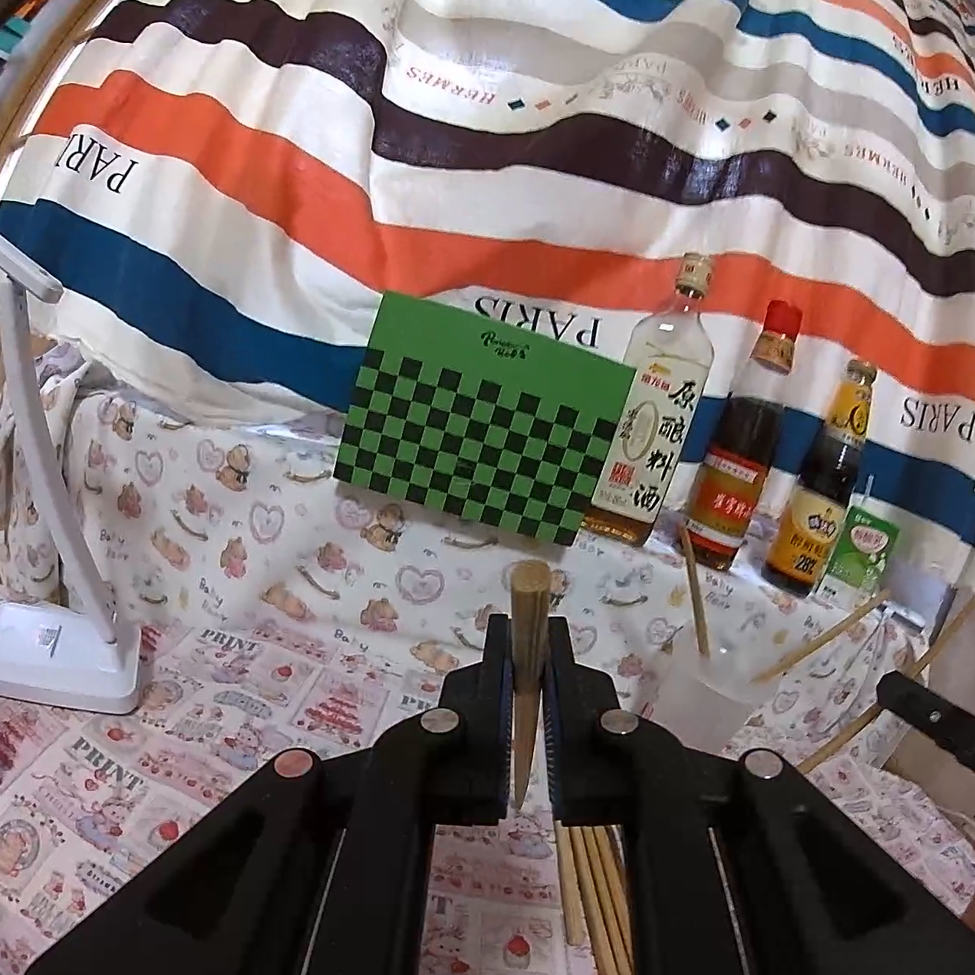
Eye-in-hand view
[request] In the real world, how wide is the green checkered box in centimetres? A rough figure will do.
[reply] 17
[request] Between the green checkered box and the green drink carton, which is nearer the lens?
[reply] green checkered box
[request] Calculate the distance from the green drink carton at (861, 556) to the green checkered box at (485, 441). [centimetres] A rough figure will do.
[reply] 42
